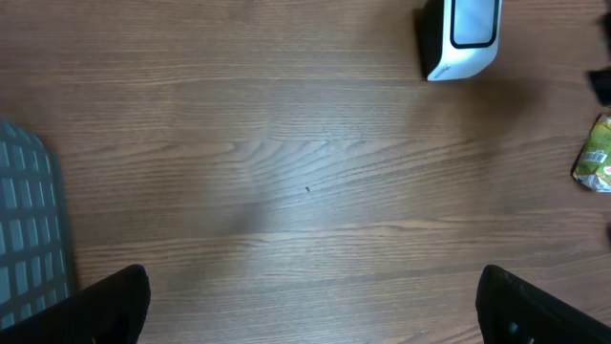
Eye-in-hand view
> Along the gripper's forward direction, how far do the fingertips have left to the grey gridded plastic basket at [36, 270] in cm? Round it.
14 centimetres
> If you want to line up with the grey gridded plastic basket at [36, 270], is it a left or a right move?
left
